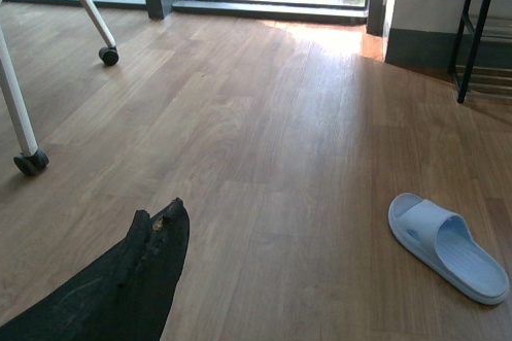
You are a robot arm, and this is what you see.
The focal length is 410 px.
Horizontally in the image, the black caster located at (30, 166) is, relative to the slipper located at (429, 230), to the left.
In image terms, the vertical direction the black caster must move to reach the slipper is down.
